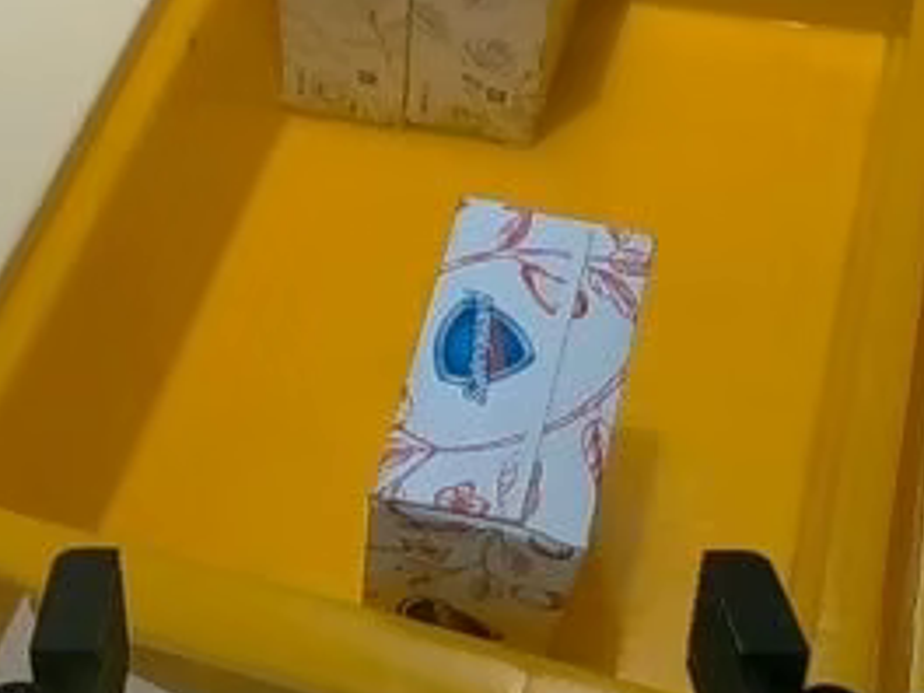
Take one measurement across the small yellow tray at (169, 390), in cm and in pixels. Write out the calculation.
Actual size ≈ 17.8 cm
Opposite edges: (40, 221), (915, 330)
Size in the image = √((915 - 40)² + (330 - 221)²) = 882 px
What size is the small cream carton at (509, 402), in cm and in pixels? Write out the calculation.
Actual size ≈ 7.5 cm
Opposite edges: (451, 624), (558, 218)
Size in the image = √((558 - 451)² + (624 - 218)²) = 420 px
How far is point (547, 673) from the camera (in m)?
0.230
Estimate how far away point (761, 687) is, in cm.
15.2
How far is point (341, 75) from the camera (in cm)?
37.3
